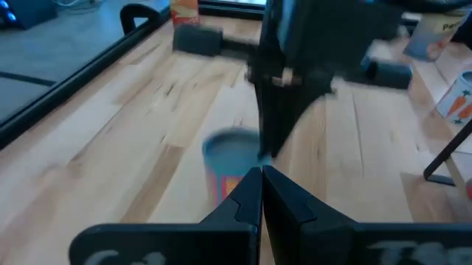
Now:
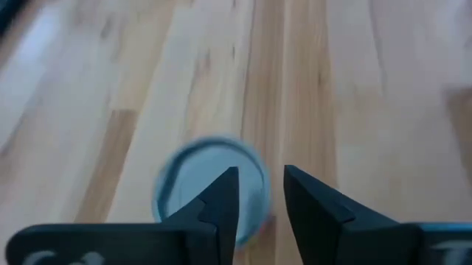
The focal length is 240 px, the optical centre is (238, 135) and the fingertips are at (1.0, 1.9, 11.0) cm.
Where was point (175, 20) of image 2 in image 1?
[220, 94]
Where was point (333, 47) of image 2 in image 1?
[329, 134]
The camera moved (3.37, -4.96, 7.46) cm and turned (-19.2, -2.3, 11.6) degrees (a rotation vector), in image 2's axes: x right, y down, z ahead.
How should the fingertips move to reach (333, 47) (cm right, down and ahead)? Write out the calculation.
In image 1: (329, 134)
Lens distortion: small, but there's too little parallax to triangulate reliably
Depth ≈ 22.9 cm
Right of the camera ≈ 9.2 cm
Down from the camera ≈ -8.5 cm
From the fingertips = (right, down, depth) - fingertips = (9.2, -8.5, 22.9) - (1.0, 1.9, 11.0) = (8.2, -10.4, 11.9) cm
Is that point where the fingertips would close? no
